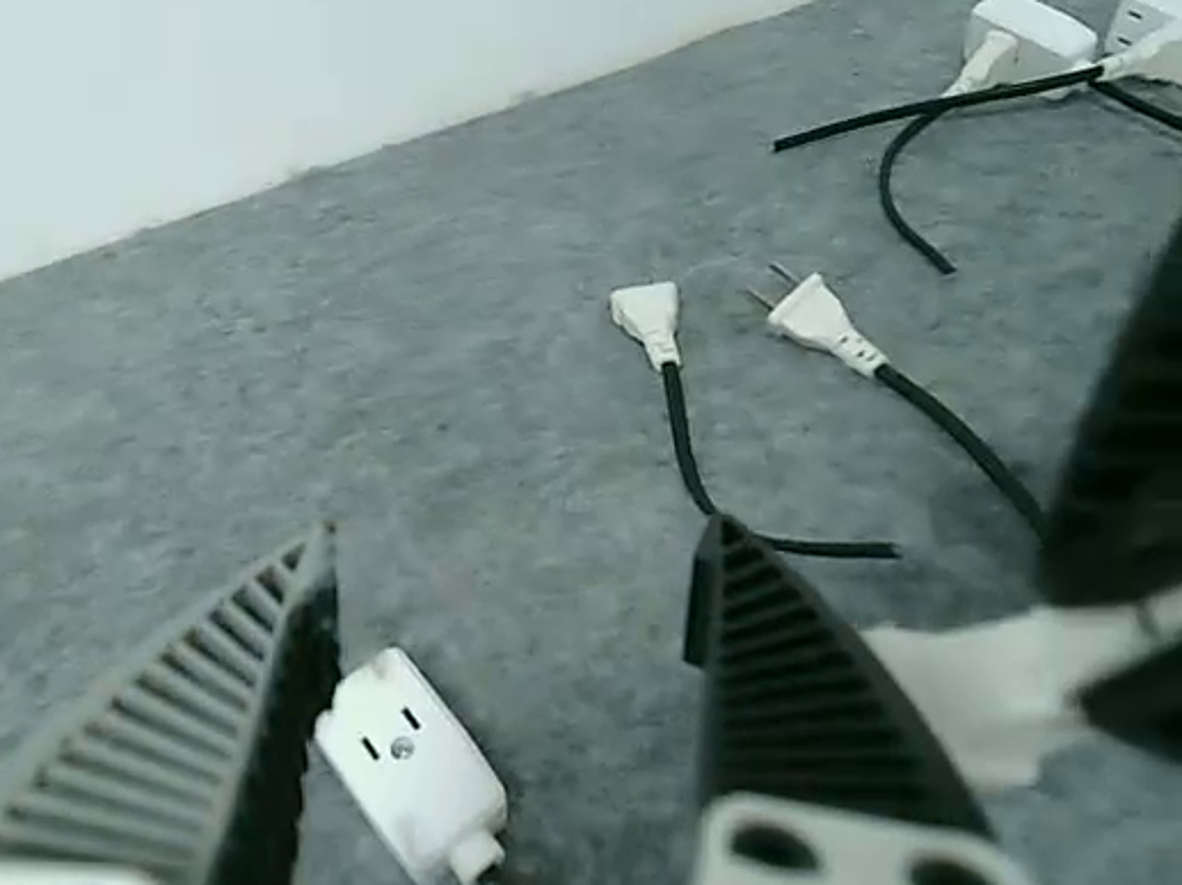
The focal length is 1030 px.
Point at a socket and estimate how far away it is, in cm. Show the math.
Position in the image: (412, 762)
Edges: (364, 813), (471, 739)
Apparent size = √((471 - 364)² + (813 - 739)²) = 130 px
True size ≈ 3.0 cm
Depth = focal length · true size / apparent size = 1030 · 3.0 / 130 = 23.8 cm
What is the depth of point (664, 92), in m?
0.501
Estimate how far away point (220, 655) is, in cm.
9.9
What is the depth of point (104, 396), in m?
0.392
